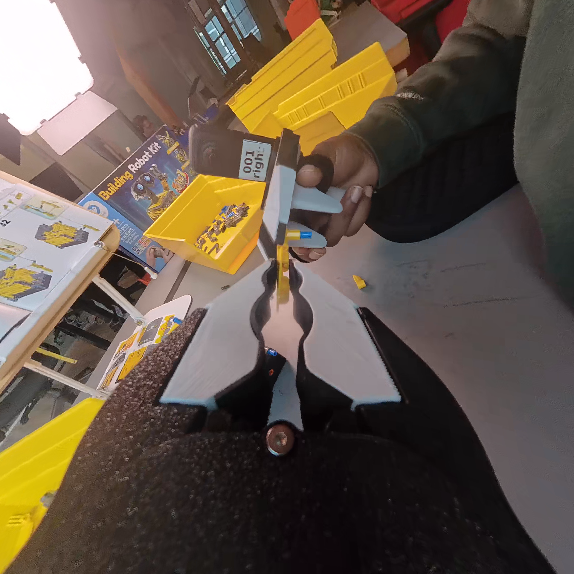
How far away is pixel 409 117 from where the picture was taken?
235mm

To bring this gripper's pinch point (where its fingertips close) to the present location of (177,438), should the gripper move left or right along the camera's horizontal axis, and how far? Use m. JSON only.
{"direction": "left", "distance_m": 0.025}

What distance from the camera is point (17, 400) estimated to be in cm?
161.5

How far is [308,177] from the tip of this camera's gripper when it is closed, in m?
0.079

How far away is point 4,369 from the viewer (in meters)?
0.251

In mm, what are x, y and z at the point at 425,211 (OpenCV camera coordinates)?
(141, -77, 245)

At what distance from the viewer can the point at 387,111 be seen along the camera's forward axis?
0.783 feet

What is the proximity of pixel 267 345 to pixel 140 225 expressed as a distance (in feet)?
1.735

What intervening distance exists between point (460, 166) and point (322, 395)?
0.297 m

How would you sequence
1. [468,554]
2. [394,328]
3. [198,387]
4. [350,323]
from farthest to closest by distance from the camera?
1. [394,328]
2. [350,323]
3. [198,387]
4. [468,554]

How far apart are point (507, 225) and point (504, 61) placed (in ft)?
0.481

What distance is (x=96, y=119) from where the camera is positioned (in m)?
0.577

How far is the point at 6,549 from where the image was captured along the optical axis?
0.297m

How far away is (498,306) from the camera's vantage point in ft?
0.585

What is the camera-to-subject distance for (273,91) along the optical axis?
628 millimetres

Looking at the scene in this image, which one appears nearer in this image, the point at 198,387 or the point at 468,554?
the point at 468,554

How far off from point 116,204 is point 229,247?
386 mm

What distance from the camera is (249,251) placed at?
17.04 inches

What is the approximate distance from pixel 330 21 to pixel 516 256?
10.962 ft

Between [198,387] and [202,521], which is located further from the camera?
[198,387]

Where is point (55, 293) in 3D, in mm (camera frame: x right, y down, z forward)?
(-290, 8, 302)

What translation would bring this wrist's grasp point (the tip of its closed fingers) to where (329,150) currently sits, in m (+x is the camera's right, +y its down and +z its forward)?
(0.039, -0.111, 0.069)

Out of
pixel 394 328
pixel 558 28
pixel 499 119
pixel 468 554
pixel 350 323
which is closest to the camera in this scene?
pixel 468 554

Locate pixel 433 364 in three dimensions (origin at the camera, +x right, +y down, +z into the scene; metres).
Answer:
(0.109, 0.058, 0.180)

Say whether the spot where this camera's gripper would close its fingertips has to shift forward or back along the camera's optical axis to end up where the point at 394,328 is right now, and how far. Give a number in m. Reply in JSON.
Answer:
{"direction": "forward", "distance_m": 0.059}

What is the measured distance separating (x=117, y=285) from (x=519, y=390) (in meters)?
2.962
